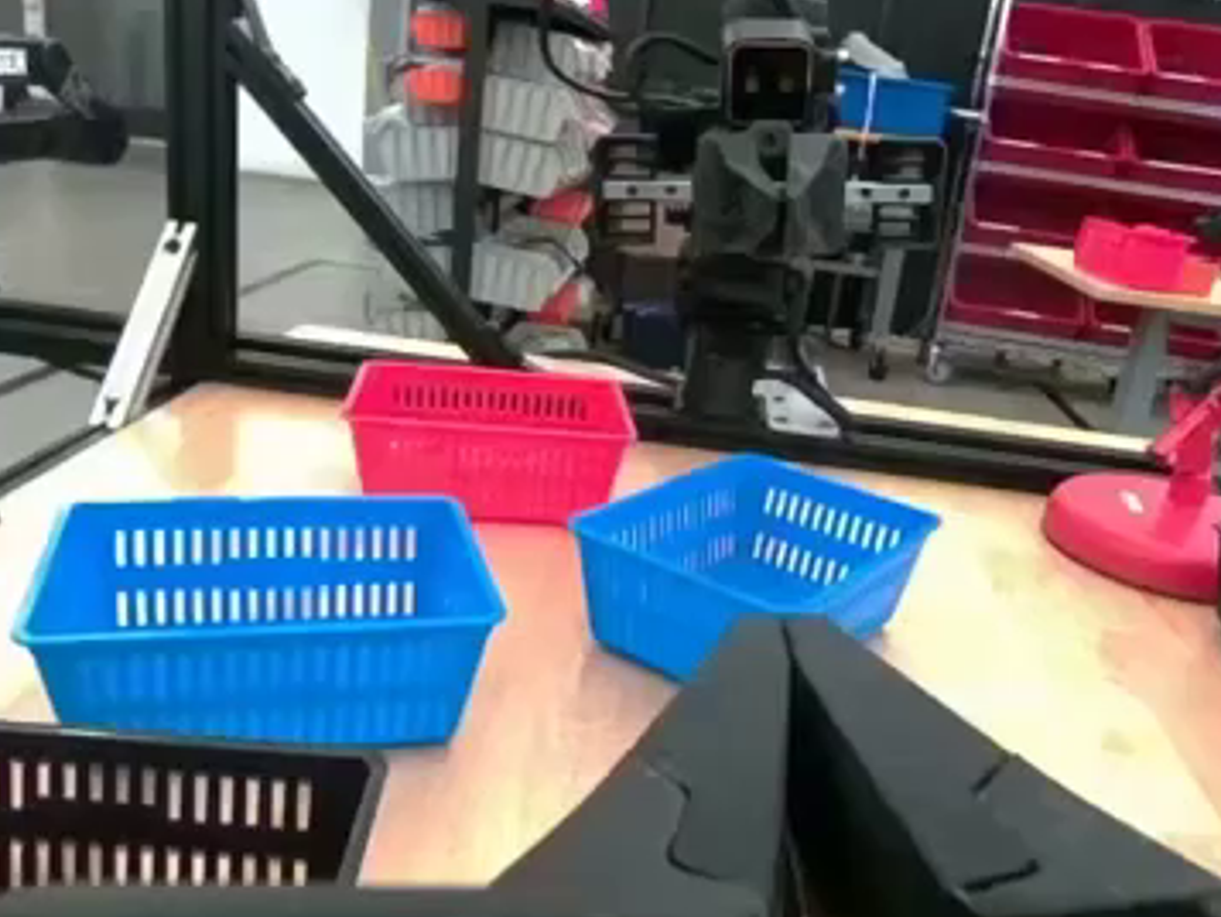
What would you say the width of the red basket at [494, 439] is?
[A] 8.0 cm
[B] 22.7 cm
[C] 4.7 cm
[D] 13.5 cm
[D] 13.5 cm
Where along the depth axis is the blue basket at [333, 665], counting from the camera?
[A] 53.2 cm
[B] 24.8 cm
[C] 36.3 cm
[C] 36.3 cm
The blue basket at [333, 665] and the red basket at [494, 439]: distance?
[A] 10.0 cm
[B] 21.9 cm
[B] 21.9 cm
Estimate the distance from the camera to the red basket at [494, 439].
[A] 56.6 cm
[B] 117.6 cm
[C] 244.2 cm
[A] 56.6 cm
